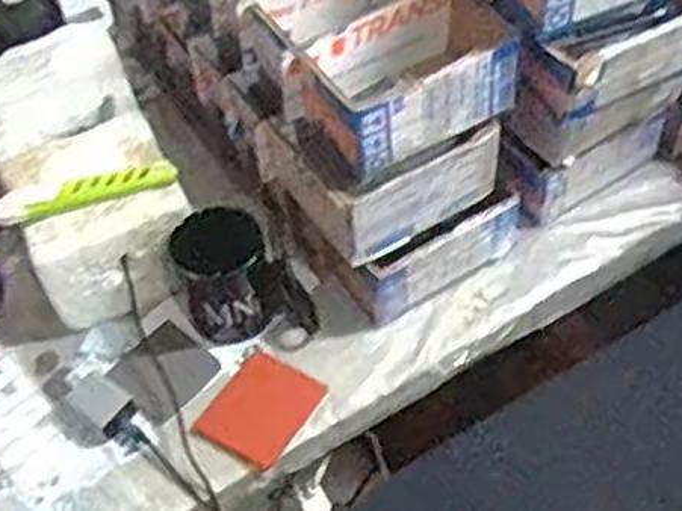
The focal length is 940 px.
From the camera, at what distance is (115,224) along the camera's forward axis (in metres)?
0.81

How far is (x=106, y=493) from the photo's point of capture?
2.496ft

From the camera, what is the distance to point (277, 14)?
80.2 cm

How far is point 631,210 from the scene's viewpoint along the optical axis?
0.92 meters

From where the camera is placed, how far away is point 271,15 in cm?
79.9

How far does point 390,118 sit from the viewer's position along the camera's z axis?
0.70 meters

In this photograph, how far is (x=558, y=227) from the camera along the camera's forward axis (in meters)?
0.90

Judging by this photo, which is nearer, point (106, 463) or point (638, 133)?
point (106, 463)

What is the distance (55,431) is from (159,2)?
444 mm

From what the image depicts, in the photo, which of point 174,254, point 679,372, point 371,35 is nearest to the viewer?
point 679,372

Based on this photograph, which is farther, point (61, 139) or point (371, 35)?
point (61, 139)

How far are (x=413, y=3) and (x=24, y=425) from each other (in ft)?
1.61

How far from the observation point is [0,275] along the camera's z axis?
2.923 ft

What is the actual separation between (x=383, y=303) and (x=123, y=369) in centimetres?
24.0

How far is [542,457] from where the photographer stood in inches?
24.63

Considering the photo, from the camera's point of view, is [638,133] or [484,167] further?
[638,133]

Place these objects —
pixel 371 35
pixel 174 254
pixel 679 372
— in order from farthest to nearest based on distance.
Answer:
pixel 174 254
pixel 371 35
pixel 679 372

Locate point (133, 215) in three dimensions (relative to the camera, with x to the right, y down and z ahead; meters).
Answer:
(-0.180, -0.035, 0.815)

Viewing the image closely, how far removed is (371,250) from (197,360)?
0.630ft

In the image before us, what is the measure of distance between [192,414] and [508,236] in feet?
1.09

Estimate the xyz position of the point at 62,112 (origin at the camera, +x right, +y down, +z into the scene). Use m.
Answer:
(-0.265, -0.136, 0.893)

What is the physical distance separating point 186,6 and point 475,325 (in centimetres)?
41.7

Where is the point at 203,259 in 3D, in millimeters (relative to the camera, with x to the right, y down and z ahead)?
(-125, 3, 854)
